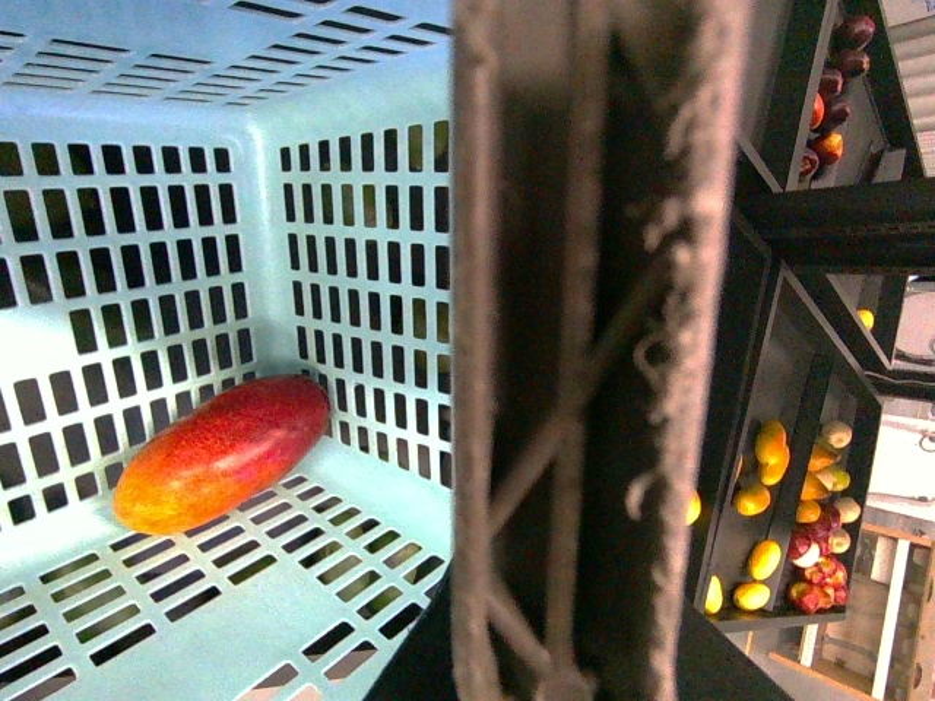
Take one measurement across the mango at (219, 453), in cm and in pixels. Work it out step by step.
True size ≈ 5.0 cm
Endpoints: (193, 412), (248, 498)
Apparent size = sqrt((248 - 193)^2 + (498 - 412)^2) = 102 px
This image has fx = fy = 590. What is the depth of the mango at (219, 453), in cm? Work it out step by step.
Distance = focal length * true size / apparent size = 590 * 5.0 / 102 = 28.9 cm
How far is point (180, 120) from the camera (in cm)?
29.2
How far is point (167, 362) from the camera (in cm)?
30.6
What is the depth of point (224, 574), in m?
0.260
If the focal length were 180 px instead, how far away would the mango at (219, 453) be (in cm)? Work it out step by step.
Distance = focal length * true size / apparent size = 180 * 5.0 / 102 = 8.8 cm
